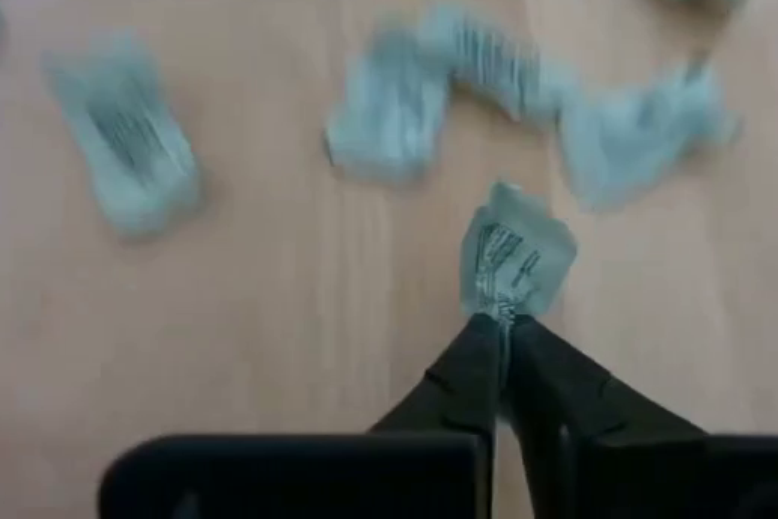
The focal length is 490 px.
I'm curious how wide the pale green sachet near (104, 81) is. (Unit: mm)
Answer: 26 millimeters
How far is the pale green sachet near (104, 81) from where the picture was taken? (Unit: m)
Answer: 0.142 meters
